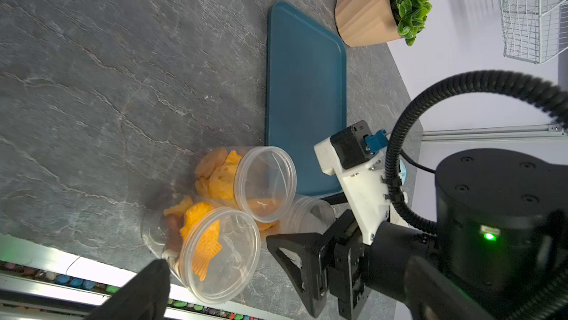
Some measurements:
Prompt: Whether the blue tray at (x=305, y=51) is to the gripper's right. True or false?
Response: True

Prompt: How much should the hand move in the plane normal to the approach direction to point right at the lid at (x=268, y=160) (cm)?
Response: left 1.2; down 2.5

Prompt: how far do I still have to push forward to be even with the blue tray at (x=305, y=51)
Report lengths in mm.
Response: 391

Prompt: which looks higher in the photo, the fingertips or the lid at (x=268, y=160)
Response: The lid at (x=268, y=160)

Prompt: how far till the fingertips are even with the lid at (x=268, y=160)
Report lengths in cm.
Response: 11.9

